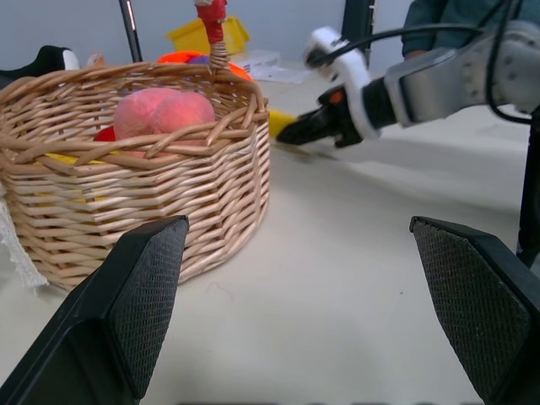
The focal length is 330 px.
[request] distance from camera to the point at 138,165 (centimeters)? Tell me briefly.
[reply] The depth of the point at 138,165 is 16.2 centimeters.
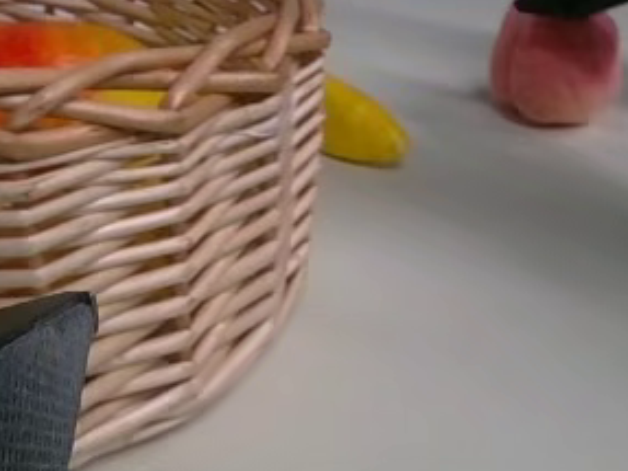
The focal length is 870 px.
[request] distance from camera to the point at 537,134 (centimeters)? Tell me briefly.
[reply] The depth of the point at 537,134 is 40.3 centimeters.
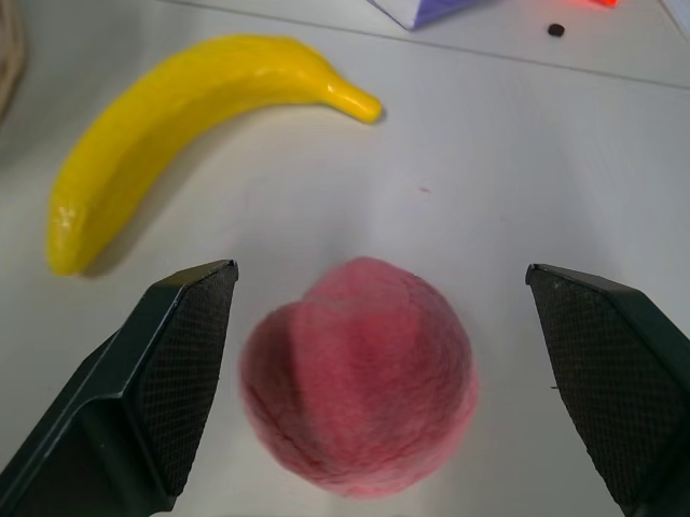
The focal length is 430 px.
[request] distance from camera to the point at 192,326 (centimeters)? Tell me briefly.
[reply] The depth of the point at 192,326 is 7.4 centimeters.
